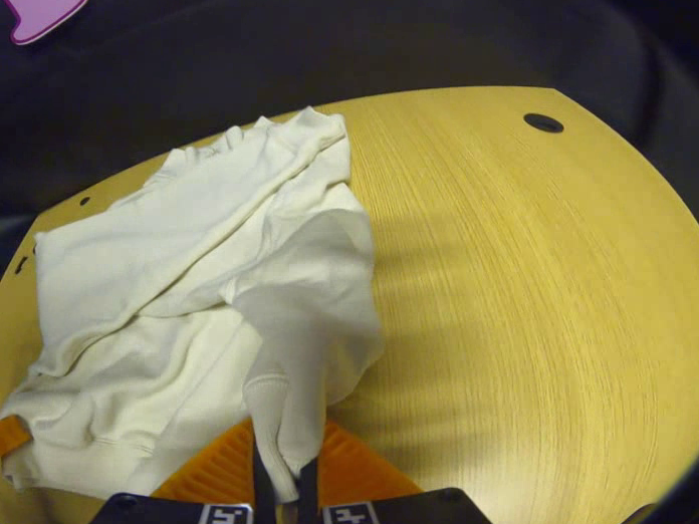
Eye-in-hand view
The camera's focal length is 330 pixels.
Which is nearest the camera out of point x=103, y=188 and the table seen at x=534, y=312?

The table seen at x=534, y=312

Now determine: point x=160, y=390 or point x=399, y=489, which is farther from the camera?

Point x=160, y=390

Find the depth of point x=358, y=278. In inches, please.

About 8.8 in

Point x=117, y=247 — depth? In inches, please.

About 11.3 in

